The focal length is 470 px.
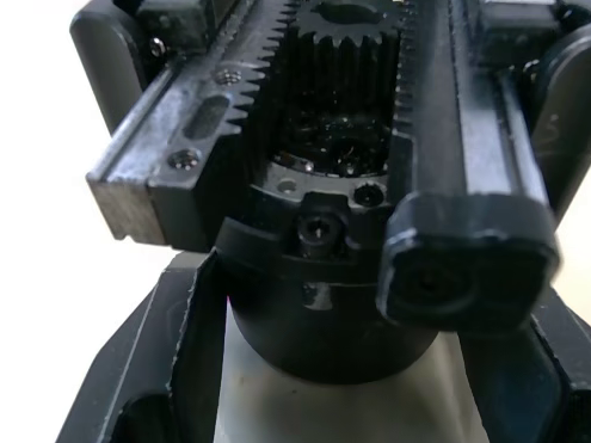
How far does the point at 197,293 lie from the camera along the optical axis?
72 millimetres

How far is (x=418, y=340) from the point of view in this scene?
0.08 metres

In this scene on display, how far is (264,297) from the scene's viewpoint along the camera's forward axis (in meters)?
0.07

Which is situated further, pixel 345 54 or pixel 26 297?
pixel 26 297

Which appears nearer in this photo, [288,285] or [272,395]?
[288,285]

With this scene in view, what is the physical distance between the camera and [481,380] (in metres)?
0.07

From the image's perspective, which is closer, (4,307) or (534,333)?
(534,333)

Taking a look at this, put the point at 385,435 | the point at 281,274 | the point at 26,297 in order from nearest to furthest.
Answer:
1. the point at 281,274
2. the point at 385,435
3. the point at 26,297

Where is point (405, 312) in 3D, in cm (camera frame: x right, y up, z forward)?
(1.2, -1.0, 5.0)

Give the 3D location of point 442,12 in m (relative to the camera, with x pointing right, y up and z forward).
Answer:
(0.019, 0.027, 0.060)

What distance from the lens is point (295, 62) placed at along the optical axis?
6.8 cm

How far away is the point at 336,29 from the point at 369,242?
32 millimetres

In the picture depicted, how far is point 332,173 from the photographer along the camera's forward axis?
67 millimetres

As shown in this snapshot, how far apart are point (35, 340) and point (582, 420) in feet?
0.33

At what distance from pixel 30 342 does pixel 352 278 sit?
0.257 ft

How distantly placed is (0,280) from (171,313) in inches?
2.76

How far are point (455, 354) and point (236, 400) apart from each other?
46mm

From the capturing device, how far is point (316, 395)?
3.64 inches

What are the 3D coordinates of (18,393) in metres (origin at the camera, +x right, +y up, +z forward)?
(-0.055, -0.034, 0.093)

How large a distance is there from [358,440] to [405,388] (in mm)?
14

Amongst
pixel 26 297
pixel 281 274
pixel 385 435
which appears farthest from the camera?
pixel 26 297

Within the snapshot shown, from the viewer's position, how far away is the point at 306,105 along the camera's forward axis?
0.07 m

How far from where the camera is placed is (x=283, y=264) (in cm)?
6.1
